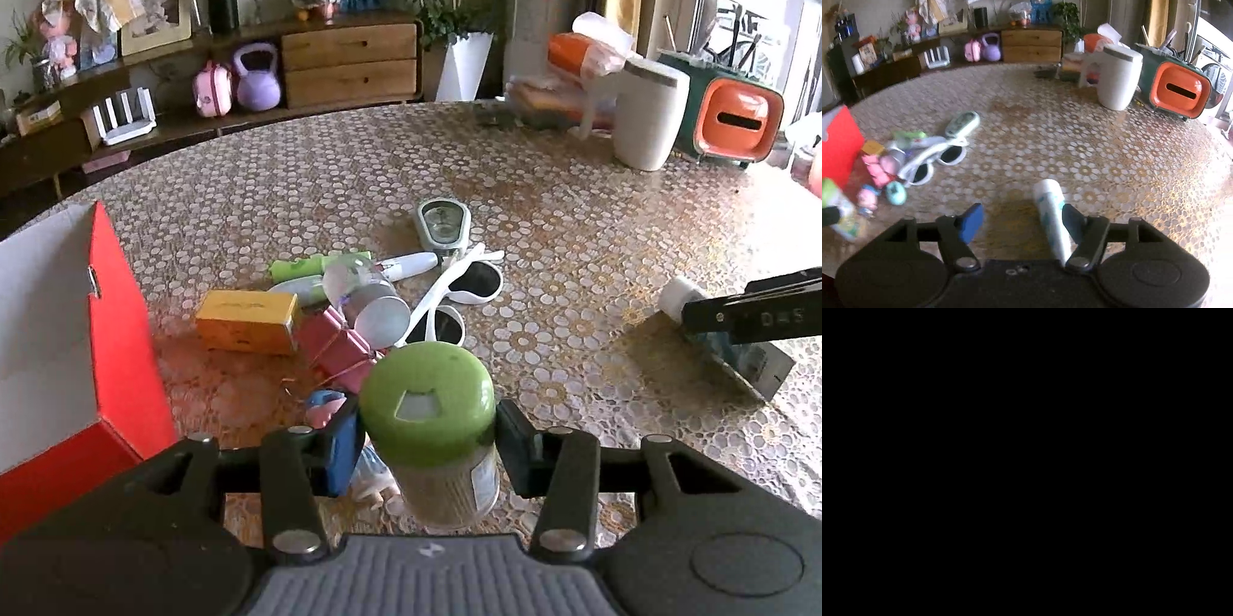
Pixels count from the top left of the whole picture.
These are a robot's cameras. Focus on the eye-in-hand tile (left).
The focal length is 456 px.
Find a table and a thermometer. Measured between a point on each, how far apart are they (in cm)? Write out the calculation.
Table: at (587, 236), depth ≈ 41.3 cm
Thermometer: at (443, 222), depth ≈ 39.5 cm
Difference across the image ≈ 13.8 cm
Depth difference = 41.3 − 39.5 = 1.8 cm
Straight-line distance = √(difference across the image² + depth difference²) = √(13.8² + 1.8²) = 13.9 cm
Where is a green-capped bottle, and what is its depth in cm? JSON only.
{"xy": [432, 429], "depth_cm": 12.2}
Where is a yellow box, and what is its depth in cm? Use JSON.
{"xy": [247, 320], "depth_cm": 28.0}
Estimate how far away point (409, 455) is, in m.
0.124
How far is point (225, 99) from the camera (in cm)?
147.0
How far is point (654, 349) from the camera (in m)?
0.308
